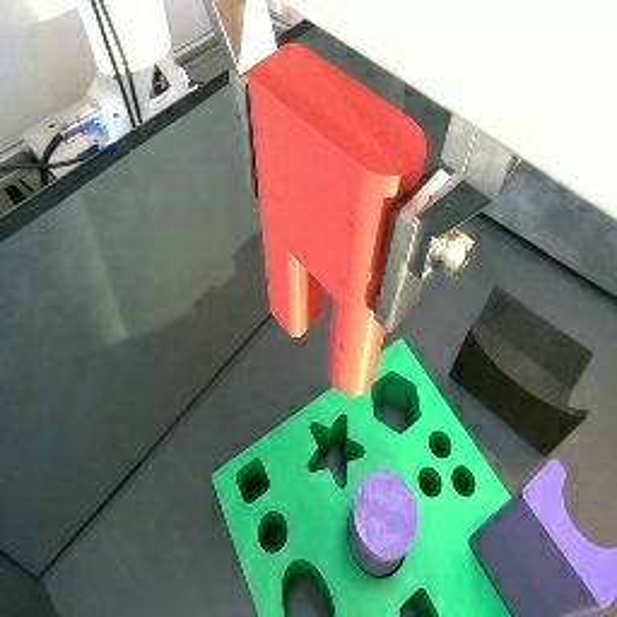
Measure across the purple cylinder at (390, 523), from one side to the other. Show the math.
Physical span ≈ 4.9 cm
Edge pixels: (350, 523), (415, 523)
Span in the image = 415 - 350 = 65 px
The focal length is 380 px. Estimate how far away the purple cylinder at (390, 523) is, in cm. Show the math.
Depth = focal length · physical span / span in the image = 380 · 4.9 / 65 = 28.6 cm
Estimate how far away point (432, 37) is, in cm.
7.2
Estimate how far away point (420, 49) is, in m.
0.074
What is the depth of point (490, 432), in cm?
42.4
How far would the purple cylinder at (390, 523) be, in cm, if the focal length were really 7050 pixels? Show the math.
Depth = focal length · physical span / span in the image = 7050 · 4.9 / 65 = 531.5 cm
